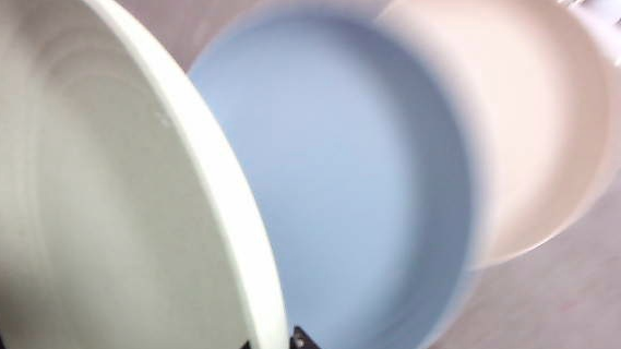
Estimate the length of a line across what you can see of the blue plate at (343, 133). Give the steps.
Physical size ~ 18.5 cm
Edge pixels: (287, 7), (424, 347)
Size in pixels = sqrt((424 - 287)**2 + (347 - 7)**2) = 367 px
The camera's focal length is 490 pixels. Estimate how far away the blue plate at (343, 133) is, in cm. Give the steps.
Depth = focal length * physical size / size in pixels = 490 * 18.5 / 367 = 24.7 cm
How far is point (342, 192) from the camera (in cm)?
25.9
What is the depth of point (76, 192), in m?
0.193
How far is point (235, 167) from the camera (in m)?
0.104
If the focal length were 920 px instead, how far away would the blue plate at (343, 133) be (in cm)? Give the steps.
Depth = focal length * physical size / size in pixels = 920 * 18.5 / 367 = 46.4 cm
